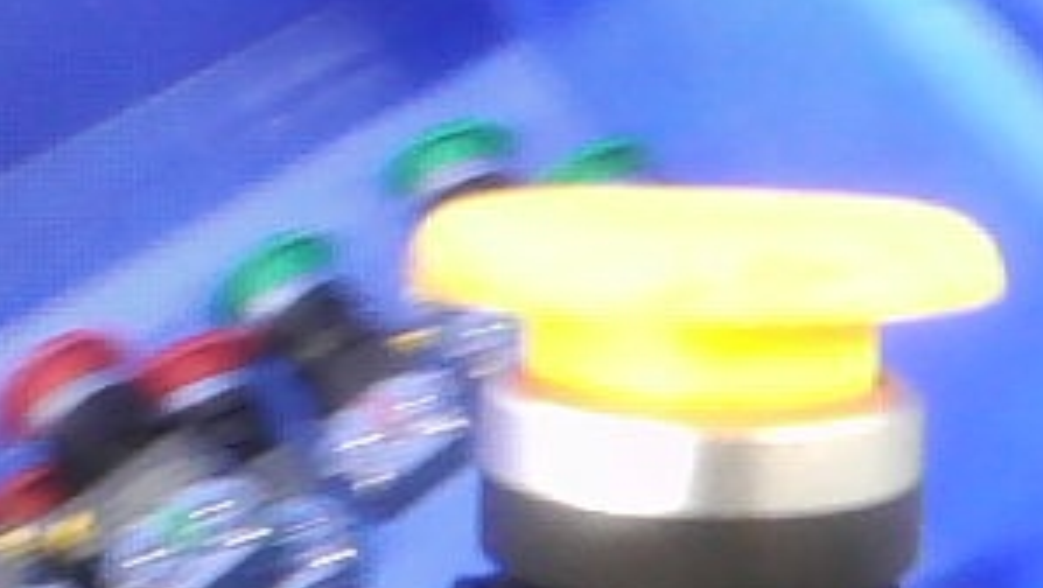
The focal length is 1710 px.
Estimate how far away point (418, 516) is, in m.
0.465
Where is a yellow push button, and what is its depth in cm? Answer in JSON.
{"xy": [670, 302], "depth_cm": 10.0}
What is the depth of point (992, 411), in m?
0.399
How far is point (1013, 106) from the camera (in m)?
0.339
